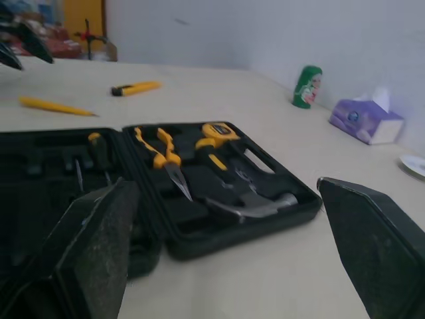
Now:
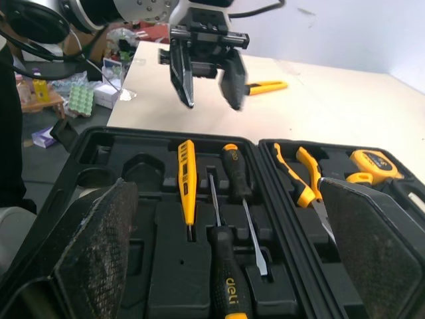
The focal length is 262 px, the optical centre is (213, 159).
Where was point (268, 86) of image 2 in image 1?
[141, 86]
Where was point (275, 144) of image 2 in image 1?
[136, 128]
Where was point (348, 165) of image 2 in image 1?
[198, 136]
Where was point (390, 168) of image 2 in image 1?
[229, 133]
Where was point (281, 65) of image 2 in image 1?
[156, 68]
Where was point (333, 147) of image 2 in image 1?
[186, 125]
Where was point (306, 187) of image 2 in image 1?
[158, 154]
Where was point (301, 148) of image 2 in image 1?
[159, 129]
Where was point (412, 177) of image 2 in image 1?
[245, 137]
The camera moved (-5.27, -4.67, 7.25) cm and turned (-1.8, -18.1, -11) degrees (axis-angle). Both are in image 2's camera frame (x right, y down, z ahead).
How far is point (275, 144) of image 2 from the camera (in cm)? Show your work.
In image 1: (136, 128)
Lens distortion: small
Corrected for the turn = (136, 128) rotated by (1.8, 18.1, 11) degrees = (228, 115)
Parallax in x = 228 − 275 = -47 px
Pixels from centre = 228 − 213 = 15 px
Depth = (focal length × move right − pixels from centre × move ahead) / parallax = (262 × (-5.27) − 15 × 7.25) / (-47) = (-1380.74 − 108.75) / (-47) = -1489.49 / (-47) = 31.7 cm
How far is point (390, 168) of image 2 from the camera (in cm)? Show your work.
In image 1: (229, 133)
Lens distortion: small
Corrected for the turn = (229, 133) rotated by (1.8, 18.1, 11) degrees = (322, 135)
Parallax in x = 322 − 390 = -68 px
Pixels from centre = 322 − 213 = 109 px
Depth = (focal length × move right − pixels from centre × move ahead) / parallax = (262 × (-5.27) − 109 × 7.25) / (-68) = (-1380.74 − 790.25) / (-68) = -2170.99 / (-68) = 31.9 cm
